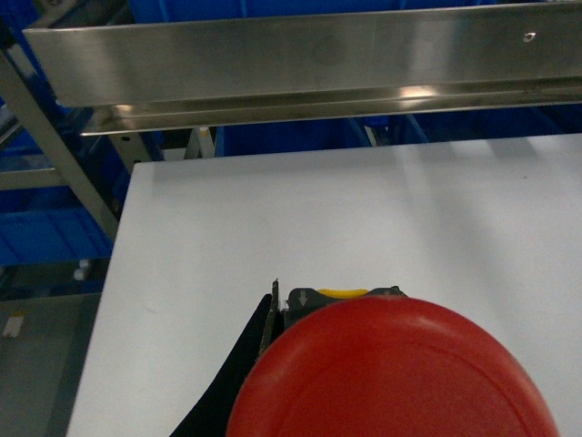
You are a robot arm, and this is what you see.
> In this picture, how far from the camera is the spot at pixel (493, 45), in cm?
Roughly 33.7 centimeters
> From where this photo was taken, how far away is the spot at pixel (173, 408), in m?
Roughly 0.303 meters
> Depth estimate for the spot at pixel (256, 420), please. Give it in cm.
Roughly 6.1 centimeters
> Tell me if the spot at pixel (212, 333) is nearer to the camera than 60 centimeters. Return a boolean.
True
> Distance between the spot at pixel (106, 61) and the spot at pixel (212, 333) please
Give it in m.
Roughly 0.268 meters
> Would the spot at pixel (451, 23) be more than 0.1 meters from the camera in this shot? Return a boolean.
True
